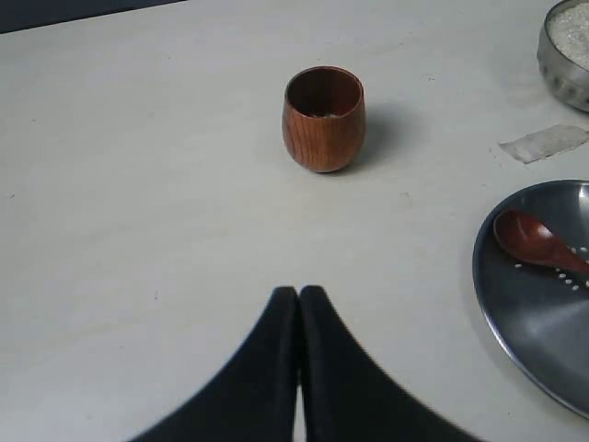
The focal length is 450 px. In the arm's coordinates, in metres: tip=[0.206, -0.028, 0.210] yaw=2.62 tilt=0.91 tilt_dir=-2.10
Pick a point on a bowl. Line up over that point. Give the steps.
Bowl: pixel (565, 77)
Where the gripper would land: (292, 422)
Offset right in the image ≈ 0.259 m
Offset up in the image ≈ 0.295 m
Image right, in the arm's axes = (cos(yaw), sin(yaw)) = (cos(2.62), sin(2.62)) = (-0.867, 0.498)
Image up, in the arm's axes = (-sin(yaw), cos(yaw)) = (-0.498, -0.867)
Move = offset right · image right + offset up · image up = 0.259 · (-0.867, 0.498) + 0.295 · (-0.498, -0.867) = (-0.371, -0.127) m
Goal = tip + move = (0.206, -0.028) + (-0.371, -0.127) = (-0.165, -0.155) m
Length of the move = √((-0.371)² + (-0.127)²) = 0.392 m
Lined up to begin with (within 0.02 m)? 0.392 ≥ 0.02, so no
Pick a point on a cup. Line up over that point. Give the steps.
Cup: pixel (311, 138)
Where the gripper would land: (292, 422)
Offset right in the image ≈ 0.015 m
Offset up in the image ≈ 0.206 m
Image right, in the arm's axes = (cos(yaw), sin(yaw)) = (cos(2.62), sin(2.62)) = (-0.867, 0.498)
Image up, in the arm's axes = (-sin(yaw), cos(yaw)) = (-0.498, -0.867)
Move = offset right · image right + offset up · image up = 0.015 · (-0.867, 0.498) + 0.206 · (-0.498, -0.867) = (-0.116, -0.171) m
Goal = tip + move = (0.206, -0.028) + (-0.116, -0.171) = (0.090, -0.199) m
Length of the move = √((-0.116)² + (-0.171)²) = 0.207 m
Lined up to begin with (within 0.02 m)? 0.207 ≥ 0.02, so no
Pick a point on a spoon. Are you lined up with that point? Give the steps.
Spoon: pixel (520, 234)
Where the gripper would land: (292, 422)
Offset right in the image ≈ 0.180 m
Offset up in the image ≈ 0.134 m
Image right, in the arm's axes = (cos(yaw), sin(yaw)) = (cos(2.62), sin(2.62)) = (-0.867, 0.498)
Image up, in the arm's axes = (-sin(yaw), cos(yaw)) = (-0.498, -0.867)
Move = offset right · image right + offset up · image up = 0.180 · (-0.867, 0.498) + 0.134 · (-0.498, -0.867) = (-0.223, -0.027) m
Goal = tip + move = (0.206, -0.028) + (-0.223, -0.027) = (-0.017, -0.055) m
Length of the move = √((-0.223)² + (-0.027)²) = 0.225 m
Lined up (within 0.02 m)? 0.225 ≥ 0.02, so no
